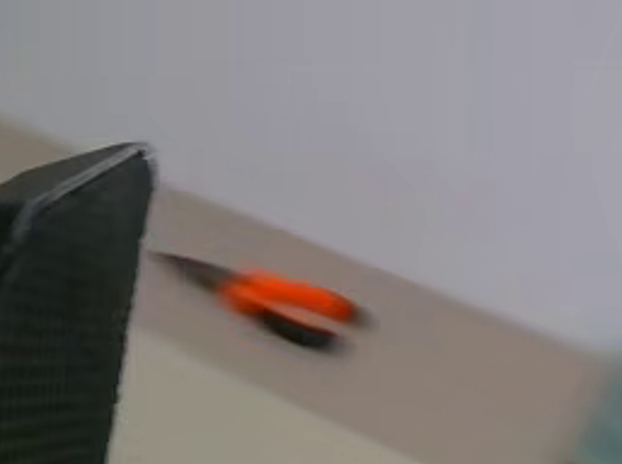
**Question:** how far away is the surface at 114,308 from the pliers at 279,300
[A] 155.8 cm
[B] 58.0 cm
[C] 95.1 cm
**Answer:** [B]

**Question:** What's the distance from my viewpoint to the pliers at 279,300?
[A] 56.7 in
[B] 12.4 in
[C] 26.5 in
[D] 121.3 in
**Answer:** [C]

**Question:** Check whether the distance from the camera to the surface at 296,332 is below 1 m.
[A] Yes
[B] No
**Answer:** [A]

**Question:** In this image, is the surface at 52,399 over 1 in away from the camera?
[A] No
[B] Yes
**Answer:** [B]

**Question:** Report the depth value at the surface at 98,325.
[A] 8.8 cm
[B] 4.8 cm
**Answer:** [A]

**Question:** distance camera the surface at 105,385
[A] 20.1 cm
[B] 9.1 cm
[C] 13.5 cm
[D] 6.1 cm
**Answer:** [B]

